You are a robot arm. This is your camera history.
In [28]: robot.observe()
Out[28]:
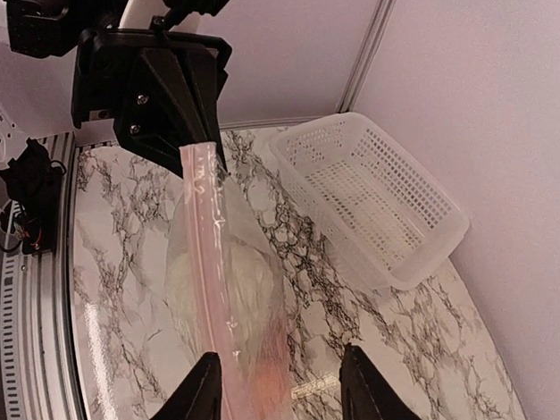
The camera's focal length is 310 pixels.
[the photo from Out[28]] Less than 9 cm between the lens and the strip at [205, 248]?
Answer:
no
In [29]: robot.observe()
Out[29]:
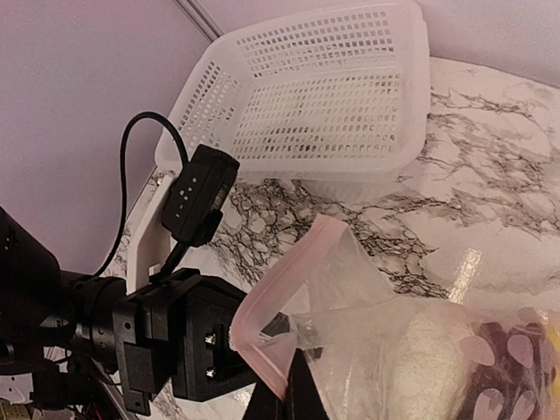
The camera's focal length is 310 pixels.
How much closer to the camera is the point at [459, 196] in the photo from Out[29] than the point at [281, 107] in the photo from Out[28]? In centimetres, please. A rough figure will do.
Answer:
48 cm
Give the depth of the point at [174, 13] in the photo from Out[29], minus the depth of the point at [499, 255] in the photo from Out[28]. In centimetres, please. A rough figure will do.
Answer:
8 cm
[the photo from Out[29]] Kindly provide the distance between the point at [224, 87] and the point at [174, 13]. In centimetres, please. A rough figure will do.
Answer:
28 cm
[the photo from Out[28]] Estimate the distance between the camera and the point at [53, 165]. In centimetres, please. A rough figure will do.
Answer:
53 cm
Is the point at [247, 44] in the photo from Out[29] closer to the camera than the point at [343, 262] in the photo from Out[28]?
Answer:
yes
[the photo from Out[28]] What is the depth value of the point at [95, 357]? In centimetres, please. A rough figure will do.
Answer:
35 cm
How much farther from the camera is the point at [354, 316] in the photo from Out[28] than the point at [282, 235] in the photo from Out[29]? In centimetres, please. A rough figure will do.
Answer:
9 cm
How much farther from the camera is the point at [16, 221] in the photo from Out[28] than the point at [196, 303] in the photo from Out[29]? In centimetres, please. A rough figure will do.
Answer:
26 cm
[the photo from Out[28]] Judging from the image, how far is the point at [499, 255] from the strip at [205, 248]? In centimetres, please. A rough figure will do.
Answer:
58 cm
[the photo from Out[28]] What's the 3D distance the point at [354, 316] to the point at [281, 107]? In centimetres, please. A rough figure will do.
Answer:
55 cm
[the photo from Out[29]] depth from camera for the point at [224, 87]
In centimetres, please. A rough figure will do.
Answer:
49 cm
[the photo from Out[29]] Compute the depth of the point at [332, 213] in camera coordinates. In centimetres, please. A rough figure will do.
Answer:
37 cm
